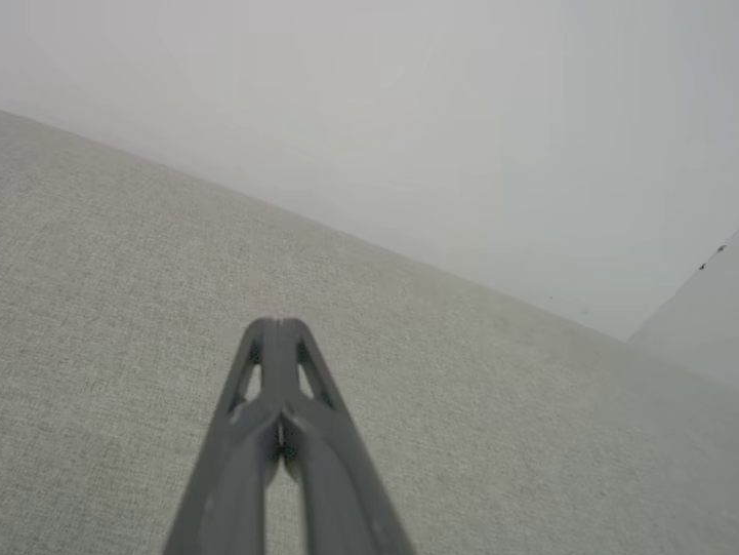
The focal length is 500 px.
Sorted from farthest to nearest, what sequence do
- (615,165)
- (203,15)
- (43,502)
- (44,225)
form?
(615,165) > (203,15) > (44,225) > (43,502)

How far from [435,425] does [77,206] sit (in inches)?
11.28

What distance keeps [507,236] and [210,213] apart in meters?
0.491

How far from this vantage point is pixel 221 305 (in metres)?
0.317

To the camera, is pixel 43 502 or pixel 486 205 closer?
pixel 43 502

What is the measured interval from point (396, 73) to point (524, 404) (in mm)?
411

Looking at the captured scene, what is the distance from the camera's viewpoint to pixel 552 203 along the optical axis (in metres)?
0.750

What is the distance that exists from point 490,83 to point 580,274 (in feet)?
1.162

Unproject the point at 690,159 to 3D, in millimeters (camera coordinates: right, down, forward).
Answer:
(425, -159, 738)

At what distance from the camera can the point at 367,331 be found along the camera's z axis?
0.360m

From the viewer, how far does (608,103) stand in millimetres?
667

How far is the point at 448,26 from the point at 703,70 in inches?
12.73

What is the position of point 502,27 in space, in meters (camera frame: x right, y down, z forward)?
(0.149, -0.283, 0.586)

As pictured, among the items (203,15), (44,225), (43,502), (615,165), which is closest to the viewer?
(43,502)

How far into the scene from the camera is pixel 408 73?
0.607 meters

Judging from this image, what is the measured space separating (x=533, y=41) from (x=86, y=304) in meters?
0.563

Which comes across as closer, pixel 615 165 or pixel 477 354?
pixel 477 354

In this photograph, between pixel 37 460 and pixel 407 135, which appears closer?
pixel 37 460

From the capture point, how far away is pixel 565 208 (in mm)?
758

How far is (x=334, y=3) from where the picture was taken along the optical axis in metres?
0.544

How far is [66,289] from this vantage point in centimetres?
26.5

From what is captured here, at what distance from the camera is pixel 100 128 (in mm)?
572

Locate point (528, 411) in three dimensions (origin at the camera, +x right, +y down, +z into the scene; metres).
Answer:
(0.105, 0.091, 0.367)
